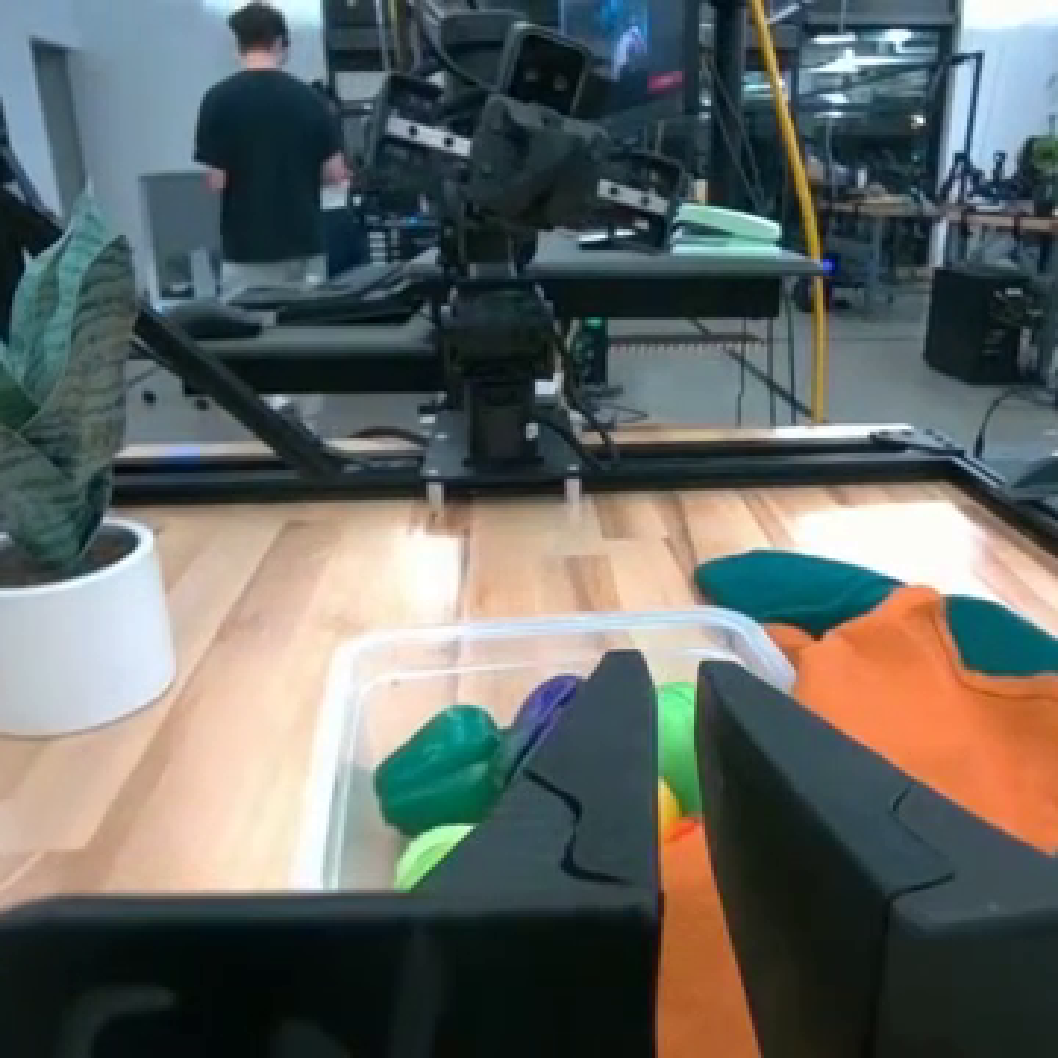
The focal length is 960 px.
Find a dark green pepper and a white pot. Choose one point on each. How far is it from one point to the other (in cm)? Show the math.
Dark green pepper: at (436, 780), depth ≈ 34.7 cm
White pot: at (63, 645), depth ≈ 43.1 cm
Gap across the image ≈ 18.5 cm
Depth gap = 43.1 - 34.7 = 8.4 cm
Straight-line distance = sqrt(gap across the image^2 + depth gap^2) = sqrt(18.5^2 + 8.4^2) = 20.3 cm
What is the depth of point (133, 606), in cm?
45.3
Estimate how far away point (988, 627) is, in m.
0.477
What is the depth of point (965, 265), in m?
4.985
